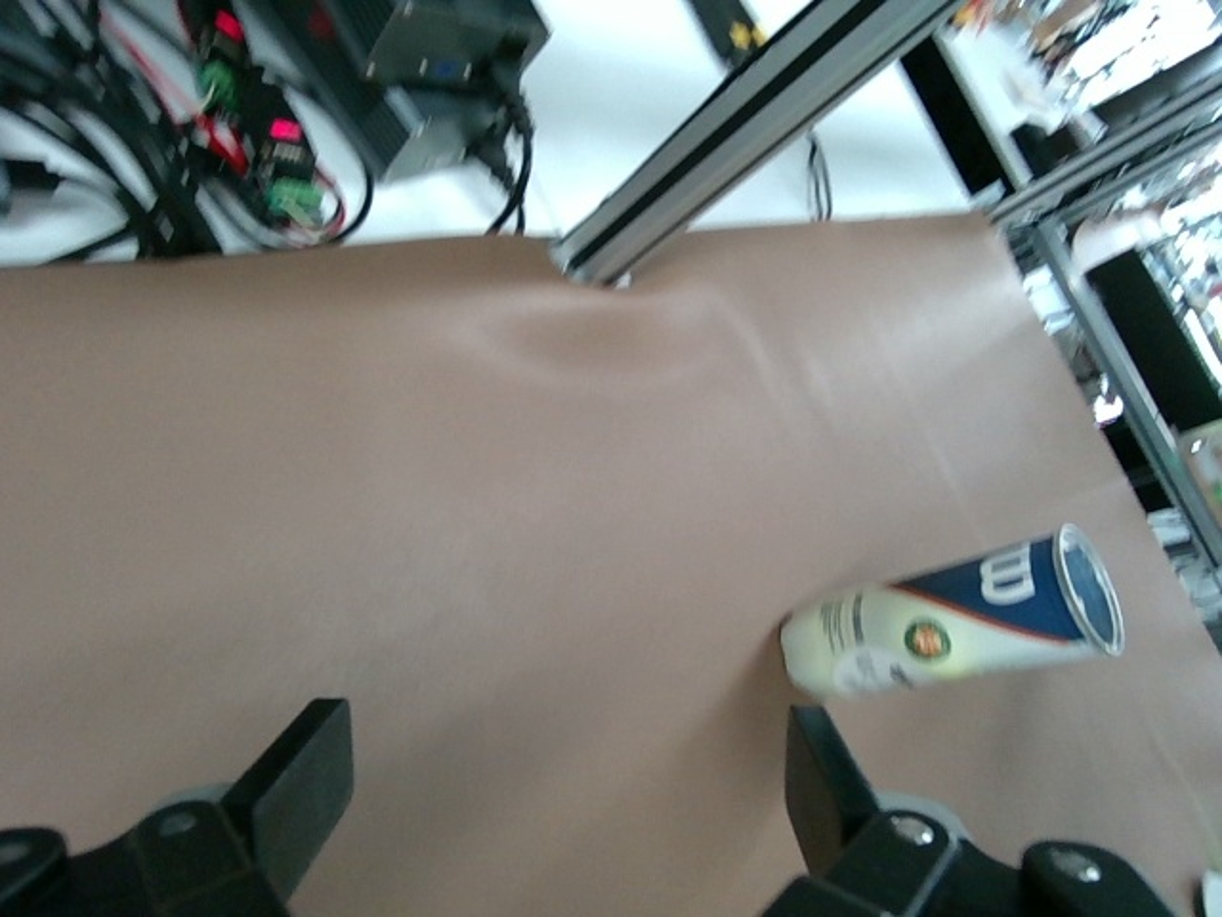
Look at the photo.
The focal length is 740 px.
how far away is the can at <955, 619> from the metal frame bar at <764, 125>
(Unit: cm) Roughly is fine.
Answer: 32 centimeters
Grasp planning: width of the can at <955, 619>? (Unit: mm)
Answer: 69 millimeters
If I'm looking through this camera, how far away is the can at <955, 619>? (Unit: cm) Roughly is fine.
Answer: 46 centimeters
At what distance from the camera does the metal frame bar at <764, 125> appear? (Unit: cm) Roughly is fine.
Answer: 42 centimeters
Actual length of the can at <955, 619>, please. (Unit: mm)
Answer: 219 millimeters
